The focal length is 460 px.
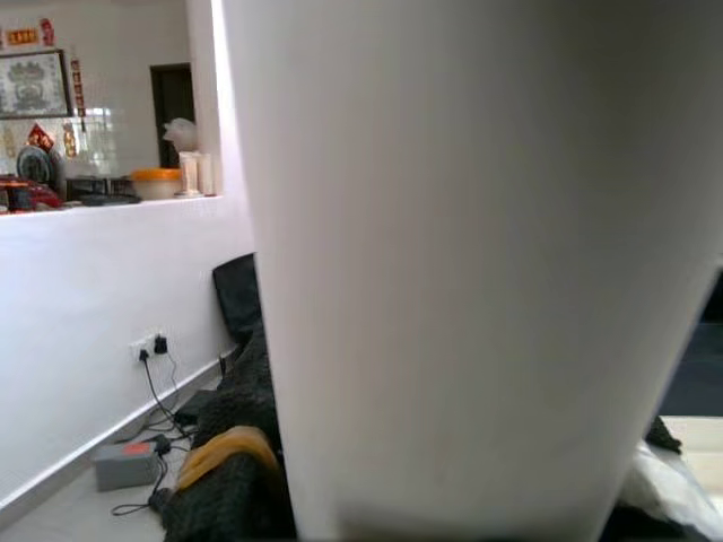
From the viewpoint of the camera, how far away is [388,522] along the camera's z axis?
6.3cm

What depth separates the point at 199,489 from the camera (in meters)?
0.070

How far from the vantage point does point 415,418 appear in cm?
5.3

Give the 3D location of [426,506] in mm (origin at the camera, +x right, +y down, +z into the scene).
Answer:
(8, 31, 57)

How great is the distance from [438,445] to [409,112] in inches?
1.49

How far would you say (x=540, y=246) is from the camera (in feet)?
0.150

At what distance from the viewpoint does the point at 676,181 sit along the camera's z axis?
0.148 feet

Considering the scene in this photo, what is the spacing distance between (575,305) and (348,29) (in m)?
0.036

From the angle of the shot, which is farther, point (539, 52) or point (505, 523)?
point (505, 523)

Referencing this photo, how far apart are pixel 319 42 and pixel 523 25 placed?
1.9 centimetres

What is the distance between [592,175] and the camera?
0.044 meters

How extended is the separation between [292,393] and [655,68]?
0.053 m

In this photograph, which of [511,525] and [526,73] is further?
[511,525]

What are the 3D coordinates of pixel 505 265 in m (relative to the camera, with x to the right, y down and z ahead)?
(0.015, 0.000, 0.047)

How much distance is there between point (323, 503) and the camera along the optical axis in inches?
2.46

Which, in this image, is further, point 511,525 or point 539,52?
point 511,525

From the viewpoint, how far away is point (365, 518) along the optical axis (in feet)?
0.202

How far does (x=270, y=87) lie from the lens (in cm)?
4.9

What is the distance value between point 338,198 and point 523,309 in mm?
23

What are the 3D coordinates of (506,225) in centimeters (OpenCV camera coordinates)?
(1.5, -0.4, 4.5)
